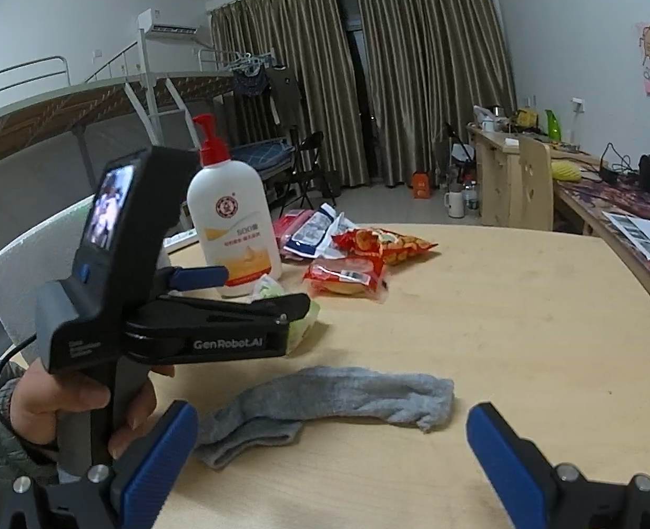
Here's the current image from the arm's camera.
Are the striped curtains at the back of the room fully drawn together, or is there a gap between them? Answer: There is a gap between them.
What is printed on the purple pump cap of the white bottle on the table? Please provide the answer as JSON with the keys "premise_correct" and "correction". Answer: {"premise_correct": false, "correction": "The pump cap of the white bottle is red, not purple, and no print is discernible on it."}
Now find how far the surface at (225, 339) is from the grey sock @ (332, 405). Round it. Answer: 3 inches
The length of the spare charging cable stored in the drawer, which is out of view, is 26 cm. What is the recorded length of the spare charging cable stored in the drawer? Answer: The recorded length of the spare charging cable is 26 cm.
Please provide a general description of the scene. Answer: The photo shows an indoor room with a light wooden table in the foreground, on which a grey fabric item, a white pump bottle and several packaged items are resting. A hand on the left holds a black gripper device with a small screen, and two blue-tipped jaws appear at the lower edge. In the background are a raised bed frame, striped curtains, and a cluttered desk along the right wall.
